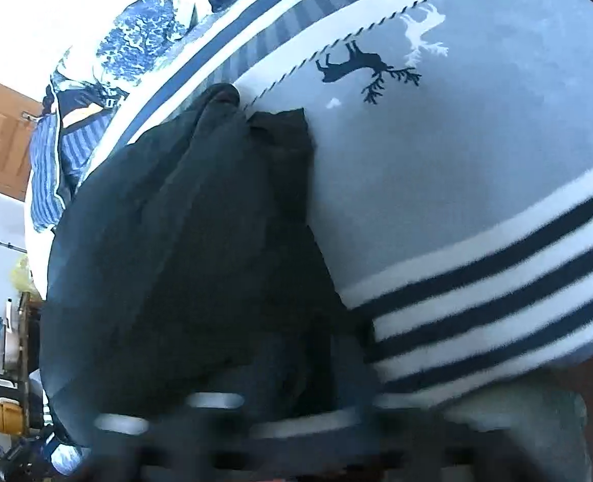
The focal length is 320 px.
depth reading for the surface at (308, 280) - 7 inches.
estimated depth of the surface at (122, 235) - 9 inches.
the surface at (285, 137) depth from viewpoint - 9 inches.
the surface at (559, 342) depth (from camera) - 4 inches.
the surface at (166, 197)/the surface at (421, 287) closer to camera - The surface at (421, 287).
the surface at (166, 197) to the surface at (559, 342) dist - 10 inches.
